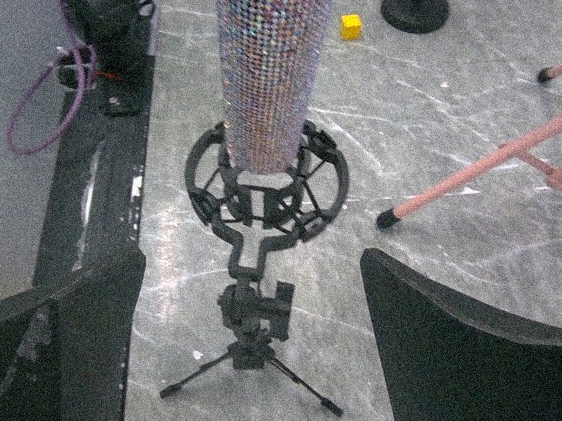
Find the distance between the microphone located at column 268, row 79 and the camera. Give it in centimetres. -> About 13.8 cm.
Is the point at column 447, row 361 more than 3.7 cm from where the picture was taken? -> Yes.
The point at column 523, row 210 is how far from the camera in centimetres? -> About 48.6 cm.
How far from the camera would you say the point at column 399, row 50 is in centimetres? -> About 60.0 cm.
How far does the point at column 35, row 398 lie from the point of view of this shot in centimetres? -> About 7.9 cm.
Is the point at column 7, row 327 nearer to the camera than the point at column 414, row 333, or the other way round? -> The point at column 7, row 327.
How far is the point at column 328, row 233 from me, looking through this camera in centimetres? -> About 46.6 cm.
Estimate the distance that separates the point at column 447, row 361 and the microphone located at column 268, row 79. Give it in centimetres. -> About 10.6 cm.
